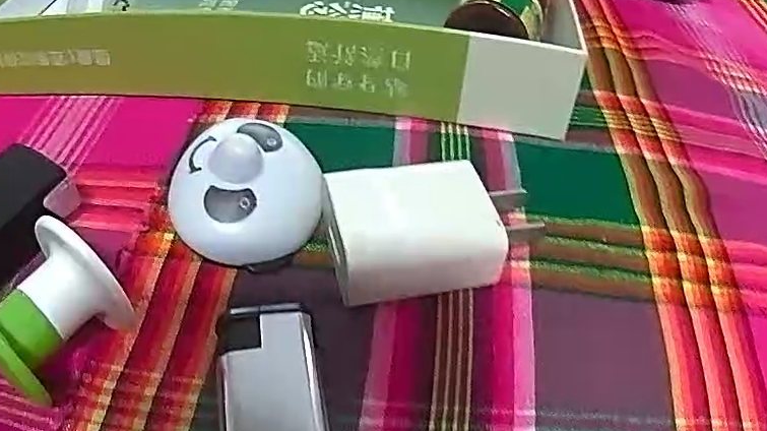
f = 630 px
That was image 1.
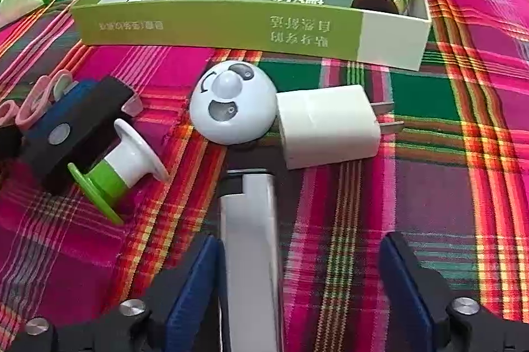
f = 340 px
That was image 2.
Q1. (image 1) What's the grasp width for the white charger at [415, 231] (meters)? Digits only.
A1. 0.042

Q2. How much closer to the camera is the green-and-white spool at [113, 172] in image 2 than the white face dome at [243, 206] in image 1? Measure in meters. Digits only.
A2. 0.032

